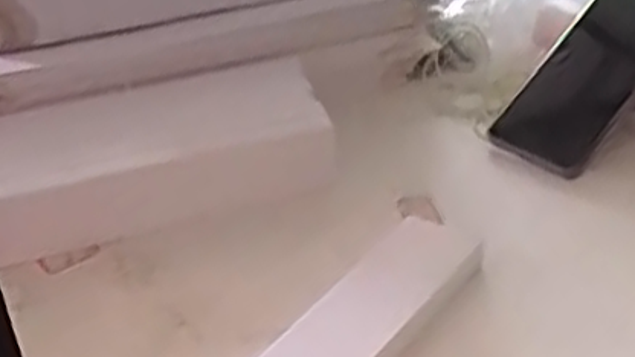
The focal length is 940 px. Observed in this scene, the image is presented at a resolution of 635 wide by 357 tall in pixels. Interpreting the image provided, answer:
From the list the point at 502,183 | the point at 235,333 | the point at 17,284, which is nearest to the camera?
the point at 235,333

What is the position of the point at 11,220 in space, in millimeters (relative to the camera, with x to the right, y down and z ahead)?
(-188, 26, 569)

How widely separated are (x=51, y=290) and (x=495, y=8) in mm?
404

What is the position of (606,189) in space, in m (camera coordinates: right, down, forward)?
(0.189, 0.007, 0.623)

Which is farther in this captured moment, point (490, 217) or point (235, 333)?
point (490, 217)

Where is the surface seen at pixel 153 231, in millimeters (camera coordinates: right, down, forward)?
(-106, 34, 604)

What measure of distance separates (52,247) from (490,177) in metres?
0.294

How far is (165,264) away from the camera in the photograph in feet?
1.878

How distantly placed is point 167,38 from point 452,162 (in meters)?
0.224

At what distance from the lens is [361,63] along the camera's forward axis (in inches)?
28.50

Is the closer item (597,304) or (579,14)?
(597,304)

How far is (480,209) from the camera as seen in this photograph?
0.614 meters

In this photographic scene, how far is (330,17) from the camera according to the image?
0.700m

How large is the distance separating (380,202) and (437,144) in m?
0.076

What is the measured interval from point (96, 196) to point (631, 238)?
1.085 feet

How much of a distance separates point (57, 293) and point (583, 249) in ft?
1.049

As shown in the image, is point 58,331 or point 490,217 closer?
point 58,331

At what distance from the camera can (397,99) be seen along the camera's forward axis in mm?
703

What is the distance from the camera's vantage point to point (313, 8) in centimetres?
69.7

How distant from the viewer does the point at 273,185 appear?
24.42 inches

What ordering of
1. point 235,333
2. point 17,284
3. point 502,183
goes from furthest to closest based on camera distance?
1. point 502,183
2. point 17,284
3. point 235,333

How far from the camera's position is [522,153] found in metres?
0.661

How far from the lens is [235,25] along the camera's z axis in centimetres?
68.7
